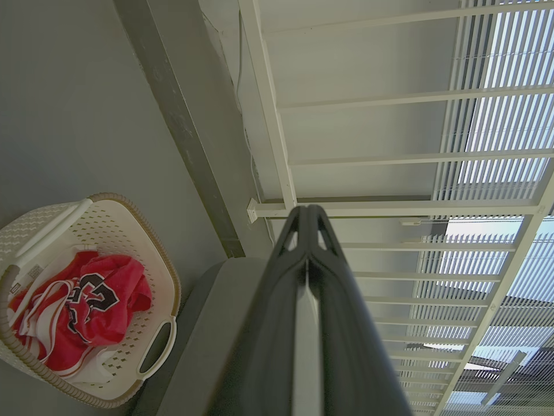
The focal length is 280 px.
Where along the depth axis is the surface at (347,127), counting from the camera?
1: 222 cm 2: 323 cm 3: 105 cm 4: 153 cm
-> 3
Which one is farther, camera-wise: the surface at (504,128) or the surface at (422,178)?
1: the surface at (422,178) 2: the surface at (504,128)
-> 1
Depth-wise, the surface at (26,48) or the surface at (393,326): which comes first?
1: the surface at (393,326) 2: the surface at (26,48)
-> 2
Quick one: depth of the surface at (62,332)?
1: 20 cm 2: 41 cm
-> 2
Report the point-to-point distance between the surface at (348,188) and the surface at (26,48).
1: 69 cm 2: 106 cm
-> 2
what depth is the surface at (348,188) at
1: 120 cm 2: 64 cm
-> 1
